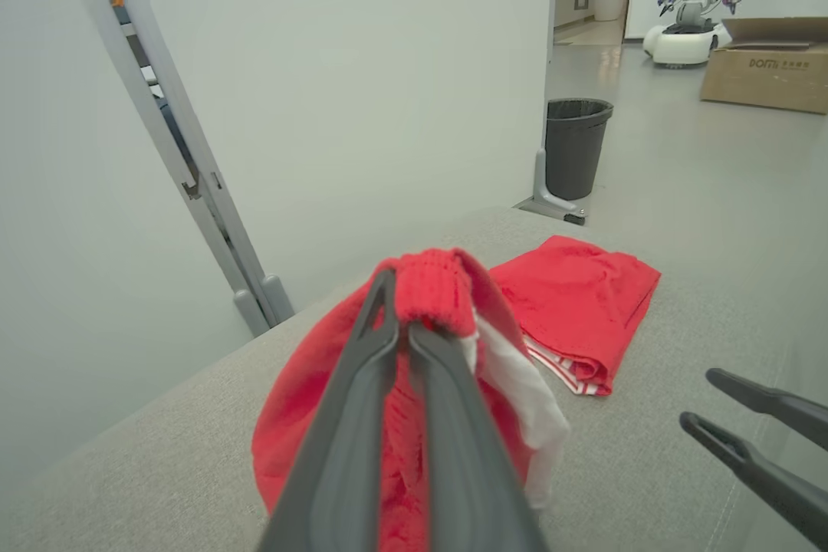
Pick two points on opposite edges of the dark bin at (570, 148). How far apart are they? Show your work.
Actual size ≈ 19.5 cm
Edges: (545, 147), (600, 150)
Apparent size = √((600 - 545)² + (150 - 147)²) = 55 px
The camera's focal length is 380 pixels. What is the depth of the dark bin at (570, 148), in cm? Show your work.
Distance from the camera = focal length × actual size / apparent size = 380 × 19.5 / 55 = 134.7 cm
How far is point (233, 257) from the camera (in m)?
0.809
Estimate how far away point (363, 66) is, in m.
0.810
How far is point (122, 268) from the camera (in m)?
0.675
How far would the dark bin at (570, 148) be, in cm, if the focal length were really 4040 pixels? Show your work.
Distance from the camera = focal length × actual size / apparent size = 4040 × 19.5 / 55 = 1432.4 cm
